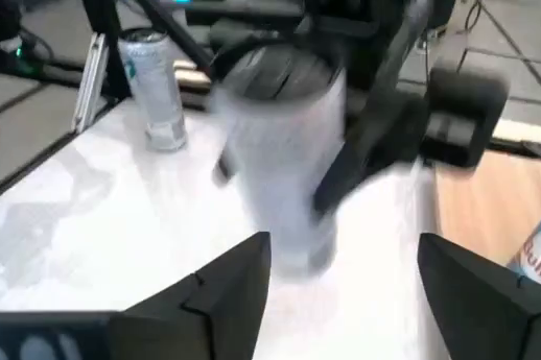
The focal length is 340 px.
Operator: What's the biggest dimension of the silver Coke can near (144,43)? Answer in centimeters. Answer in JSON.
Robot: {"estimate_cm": 15.9}
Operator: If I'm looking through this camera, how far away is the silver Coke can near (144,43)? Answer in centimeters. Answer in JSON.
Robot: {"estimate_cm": 38.7}
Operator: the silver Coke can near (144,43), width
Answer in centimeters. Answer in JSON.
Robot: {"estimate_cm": 5.5}
